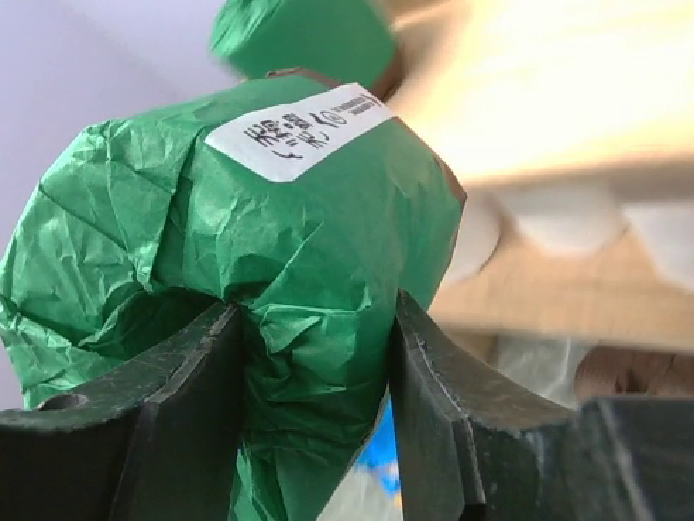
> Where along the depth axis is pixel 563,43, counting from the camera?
32.4 cm
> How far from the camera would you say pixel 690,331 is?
40.8 cm
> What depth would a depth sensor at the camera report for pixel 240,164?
11.6 cm
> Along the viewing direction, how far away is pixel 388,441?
72.2 cm
